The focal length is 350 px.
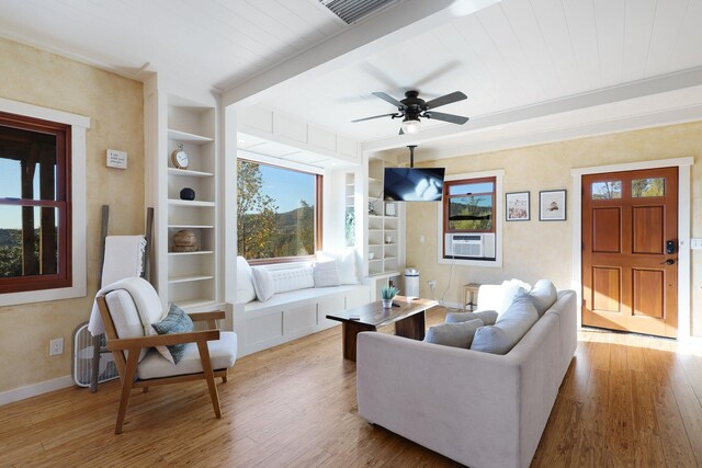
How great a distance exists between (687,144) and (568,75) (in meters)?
2.08

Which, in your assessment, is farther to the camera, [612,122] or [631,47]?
[612,122]

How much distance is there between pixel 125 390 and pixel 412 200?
157 inches

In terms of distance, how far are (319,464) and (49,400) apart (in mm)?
2134

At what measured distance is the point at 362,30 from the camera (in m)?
2.29

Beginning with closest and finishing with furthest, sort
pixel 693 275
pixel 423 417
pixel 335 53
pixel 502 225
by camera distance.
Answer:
1. pixel 423 417
2. pixel 335 53
3. pixel 693 275
4. pixel 502 225

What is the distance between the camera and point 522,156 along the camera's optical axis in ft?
16.3

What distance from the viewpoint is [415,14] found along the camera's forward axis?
2.03 m

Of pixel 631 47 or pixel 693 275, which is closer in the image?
pixel 631 47

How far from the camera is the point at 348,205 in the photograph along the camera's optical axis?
18.1 ft

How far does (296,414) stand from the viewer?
7.90 feet

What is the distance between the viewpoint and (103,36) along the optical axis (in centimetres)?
249

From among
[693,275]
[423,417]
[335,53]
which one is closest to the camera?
[423,417]

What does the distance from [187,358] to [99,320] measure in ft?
2.19

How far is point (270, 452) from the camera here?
6.57 ft

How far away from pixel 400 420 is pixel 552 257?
3.69m

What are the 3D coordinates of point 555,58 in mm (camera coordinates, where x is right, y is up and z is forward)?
(1583, 1358, 2740)

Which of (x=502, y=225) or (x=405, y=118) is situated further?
(x=502, y=225)

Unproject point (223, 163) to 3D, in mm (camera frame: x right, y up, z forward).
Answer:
(-1248, 686, 3459)

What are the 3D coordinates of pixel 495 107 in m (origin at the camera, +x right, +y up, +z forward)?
(1.55, 1.35, 3.80)

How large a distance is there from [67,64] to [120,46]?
1.69 feet

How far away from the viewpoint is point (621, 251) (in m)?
4.23

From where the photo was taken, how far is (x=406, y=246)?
619 centimetres
